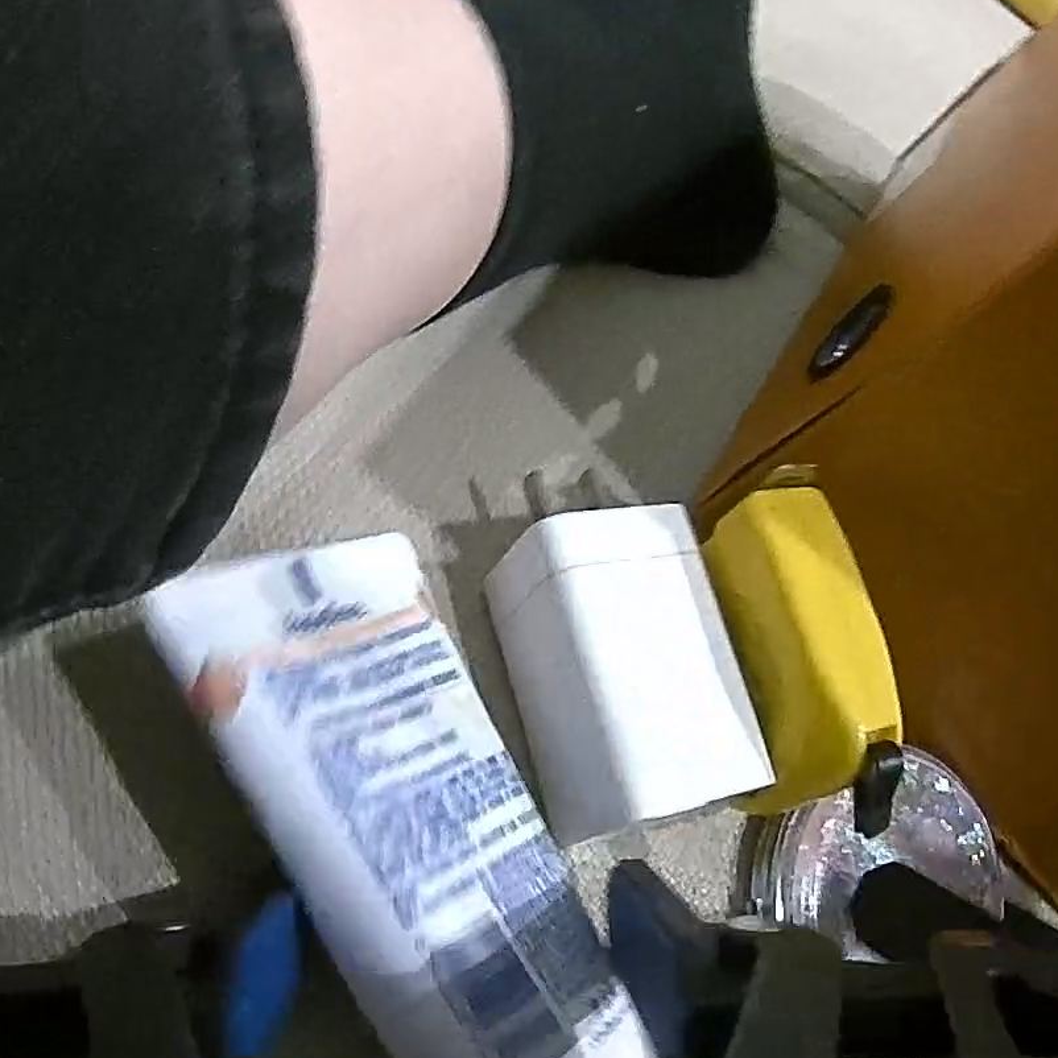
the depth move for the black sock to reach the white printed tube, relative to the camera, is closer
The white printed tube, when compared with the yellow tape measure in the photo, sits on the left.
Carrying the yellow tape measure to the black sock means a horizontal move to the left in the frame.
